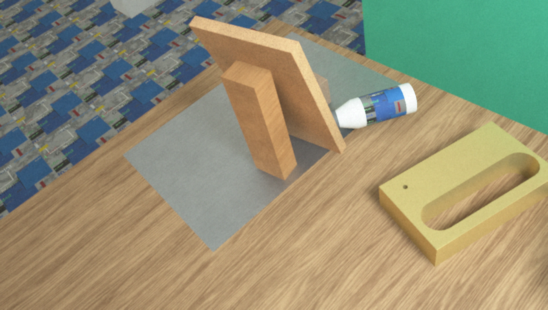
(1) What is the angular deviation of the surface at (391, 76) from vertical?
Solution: 89 degrees
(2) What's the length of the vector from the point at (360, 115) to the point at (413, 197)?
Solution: 160 mm
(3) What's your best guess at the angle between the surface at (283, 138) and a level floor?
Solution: 90 degrees
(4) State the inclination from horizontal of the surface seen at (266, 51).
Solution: 76 degrees
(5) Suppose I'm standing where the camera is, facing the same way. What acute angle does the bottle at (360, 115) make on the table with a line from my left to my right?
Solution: 11 degrees
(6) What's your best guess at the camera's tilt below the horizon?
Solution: 48 degrees
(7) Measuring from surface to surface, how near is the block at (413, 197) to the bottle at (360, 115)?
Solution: 93 mm
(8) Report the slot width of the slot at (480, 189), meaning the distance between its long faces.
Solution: 39 mm
